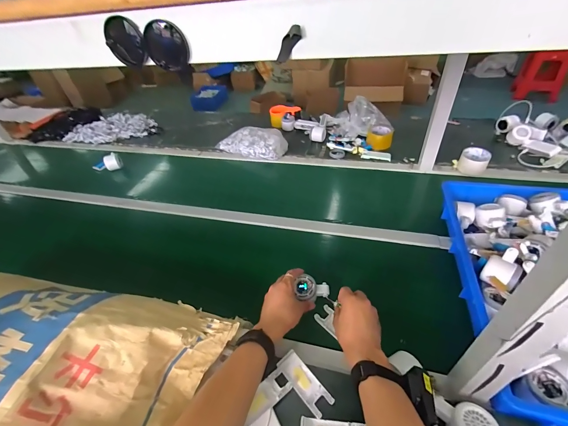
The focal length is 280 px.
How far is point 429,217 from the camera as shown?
1030 mm

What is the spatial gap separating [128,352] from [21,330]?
0.15 m

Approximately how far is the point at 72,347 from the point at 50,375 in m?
0.04

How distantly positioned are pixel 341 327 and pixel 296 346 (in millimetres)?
124

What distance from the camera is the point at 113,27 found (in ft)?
0.78

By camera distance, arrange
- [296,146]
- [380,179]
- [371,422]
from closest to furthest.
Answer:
[371,422], [380,179], [296,146]

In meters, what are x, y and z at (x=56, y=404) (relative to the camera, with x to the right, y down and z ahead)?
(-0.278, 0.235, 0.342)

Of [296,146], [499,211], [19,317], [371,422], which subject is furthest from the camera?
[296,146]

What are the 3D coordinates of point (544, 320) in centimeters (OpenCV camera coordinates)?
(25.7, 10.6, 27.5)

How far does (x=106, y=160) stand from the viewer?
3.980 ft

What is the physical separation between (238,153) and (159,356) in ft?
2.92

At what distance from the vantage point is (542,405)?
39.8cm

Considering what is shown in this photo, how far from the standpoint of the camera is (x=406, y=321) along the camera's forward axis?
609 millimetres

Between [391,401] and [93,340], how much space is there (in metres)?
0.39

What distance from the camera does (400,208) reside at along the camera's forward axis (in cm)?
103.2

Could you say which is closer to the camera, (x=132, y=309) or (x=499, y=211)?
(x=132, y=309)

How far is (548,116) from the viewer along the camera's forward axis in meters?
1.15

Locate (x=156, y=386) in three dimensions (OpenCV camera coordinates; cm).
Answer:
(-18.5, 25.3, 40.7)

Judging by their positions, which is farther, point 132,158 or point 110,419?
point 132,158

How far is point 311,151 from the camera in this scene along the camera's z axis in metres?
1.16

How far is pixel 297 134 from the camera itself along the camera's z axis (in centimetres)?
130.0

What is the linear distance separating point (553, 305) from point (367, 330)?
24.4 cm
